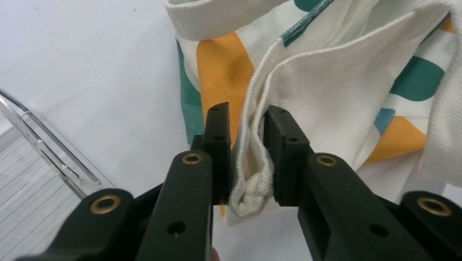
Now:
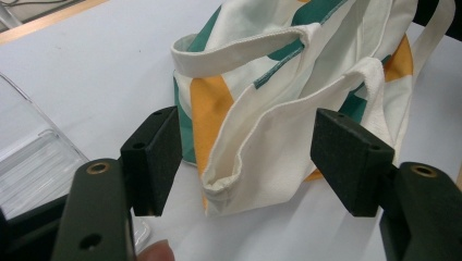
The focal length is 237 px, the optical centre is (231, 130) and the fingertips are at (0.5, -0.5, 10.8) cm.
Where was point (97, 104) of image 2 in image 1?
[86, 79]
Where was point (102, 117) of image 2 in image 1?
[94, 95]
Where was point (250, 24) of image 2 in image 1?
out of view
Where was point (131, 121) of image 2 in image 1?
[128, 98]
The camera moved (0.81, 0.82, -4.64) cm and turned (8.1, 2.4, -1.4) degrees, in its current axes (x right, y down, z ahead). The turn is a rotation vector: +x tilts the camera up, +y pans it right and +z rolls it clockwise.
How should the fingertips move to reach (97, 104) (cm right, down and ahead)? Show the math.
In image 1: (86, 79)
Lens distortion: small
Corrected for the turn = (86, 79) rotated by (-8.1, -2.4, 1.4) degrees = (76, 109)
Disparity in x = 76 - 97 = -21 px
Pixels from centre = 76 - 231 = -155 px
Depth = (focal length · move right - pixels from centre · move ahead) / disparity = (237 · 0.81 - (-155) · (-4.64)) / (-21) = (191.97 - 719.2) / (-21) = -527.23 / (-21) = 25.1 cm
Right of the camera = (x - centre x) · depth / focal length = (97 - 231) · 25.1 / 237 = -14.2 cm
Down from the camera = (y - centre y) · depth / focal length = (104 - 130) · 25.1 / 237 = -2.8 cm
From the fingertips = (right, down, depth) - fingertips = (-14.2, -2.8, 25.1) - (0.5, -0.5, 10.8) = (-14.7, -2.3, 14.3) cm
Between the fingers? no
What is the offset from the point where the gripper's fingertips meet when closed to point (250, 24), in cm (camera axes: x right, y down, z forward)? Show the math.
In image 1: out of view, so can't triangulate
Depth by eye ≈ 27.7 cm
Right of the camera = (x - centre x) · depth / focal length = (250 - 231) · 27.7 / 237 = 2.2 cm
Down from the camera = (y - centre y) · depth / focal length = (24 - 130) · 27.7 / 237 = -12.4 cm
From the fingertips = (right, down, depth) - fingertips = (2.2, -12.4, 27.7) - (0.5, -0.5, 10.8) = (1.7, -11.9, 16.9) cm
Between the fingers? no
